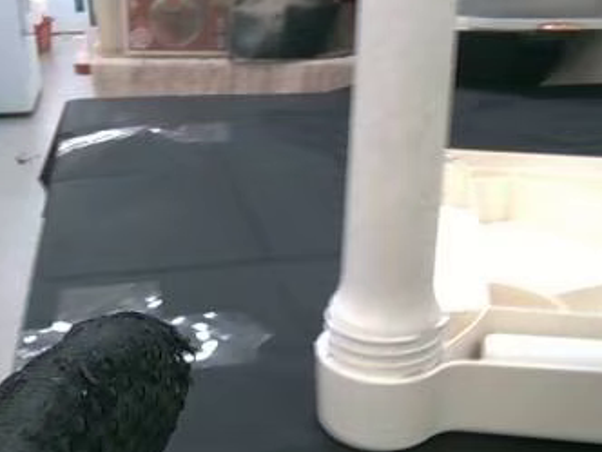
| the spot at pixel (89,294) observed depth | 0.45 m |
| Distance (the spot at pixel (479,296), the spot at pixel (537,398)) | 0.08 m |
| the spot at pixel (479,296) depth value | 0.37 m |
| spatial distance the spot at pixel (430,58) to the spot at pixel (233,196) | 0.36 m |
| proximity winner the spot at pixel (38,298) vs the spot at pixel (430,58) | the spot at pixel (430,58) |
